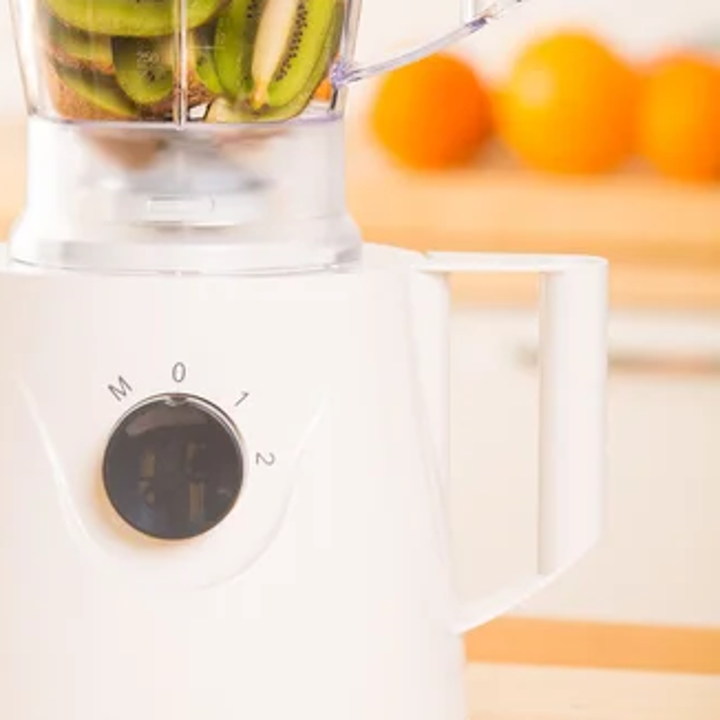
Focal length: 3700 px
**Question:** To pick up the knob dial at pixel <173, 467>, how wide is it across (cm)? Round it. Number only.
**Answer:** 4

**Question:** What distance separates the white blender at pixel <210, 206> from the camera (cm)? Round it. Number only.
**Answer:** 110

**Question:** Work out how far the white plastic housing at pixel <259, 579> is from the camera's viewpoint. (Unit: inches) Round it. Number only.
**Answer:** 43

